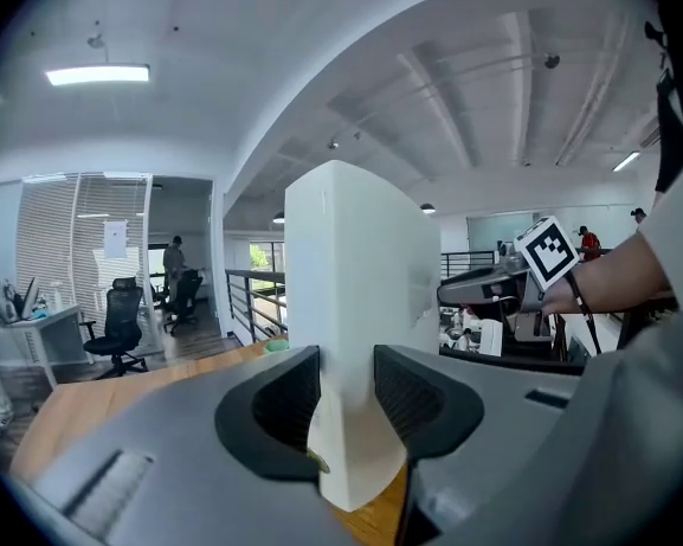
Operator: From this vantage point, how far off is the spot at column 205, row 370?
Robot: 0.45 m
Operator: Measure how far the spot at column 426, row 152 and the spot at column 346, row 156 are from each other.
Robot: 2.04 m
Operator: how far away is the spot at column 485, row 316 from the camera in this shot
Robot: 0.23 m
Operator: Which one is farther, camera-wise: the spot at column 221, row 212 or the spot at column 469, row 132?
Robot: the spot at column 469, row 132
Operator: the spot at column 355, row 103 or the spot at column 346, row 156 nearer to camera
Robot: the spot at column 355, row 103
Operator: What distance is there between the spot at column 355, row 103 and the spot at column 469, row 132?
Robot: 2.56 m
Operator: distance camera the spot at column 426, row 152
Robot: 3.59 m
Operator: In three-dimensional space, how far apart are the spot at column 221, row 212 and the spot at column 485, row 316?
Robot: 2.93 m
